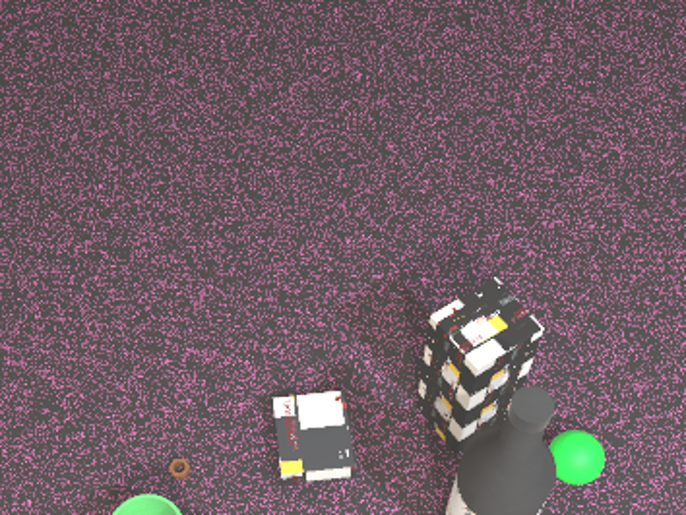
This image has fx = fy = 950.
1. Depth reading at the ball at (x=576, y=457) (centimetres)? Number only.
93.9
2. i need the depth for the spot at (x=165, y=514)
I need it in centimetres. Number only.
91.1
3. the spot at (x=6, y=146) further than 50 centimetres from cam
Yep.
